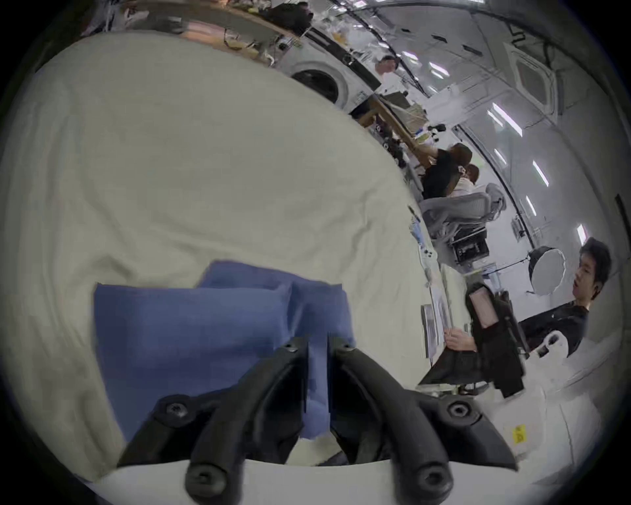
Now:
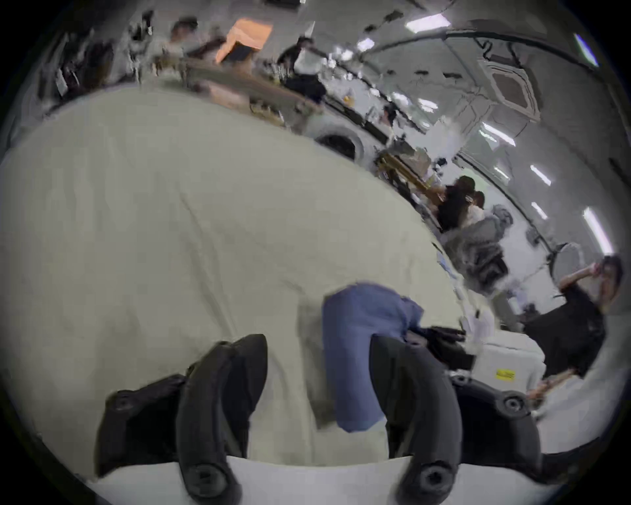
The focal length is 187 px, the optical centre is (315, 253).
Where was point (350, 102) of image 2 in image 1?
[340, 40]
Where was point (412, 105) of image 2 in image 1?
[422, 66]
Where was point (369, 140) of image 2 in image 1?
[356, 82]
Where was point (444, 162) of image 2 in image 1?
[442, 128]
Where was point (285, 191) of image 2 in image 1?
[174, 125]
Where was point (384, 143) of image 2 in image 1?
[373, 88]
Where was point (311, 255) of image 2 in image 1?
[160, 218]
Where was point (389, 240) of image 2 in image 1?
[339, 195]
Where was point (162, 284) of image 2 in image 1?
out of view
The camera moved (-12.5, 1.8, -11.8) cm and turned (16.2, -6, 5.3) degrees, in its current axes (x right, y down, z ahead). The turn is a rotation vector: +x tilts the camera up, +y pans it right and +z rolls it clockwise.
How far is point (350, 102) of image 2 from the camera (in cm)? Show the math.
Match in image 1: (340, 40)
Lens distortion: too large to triangulate
Depth ≈ 107.1 cm
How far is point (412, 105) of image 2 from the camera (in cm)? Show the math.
Match in image 1: (422, 66)
Lens distortion: too large to triangulate
Depth ≈ 546.5 cm
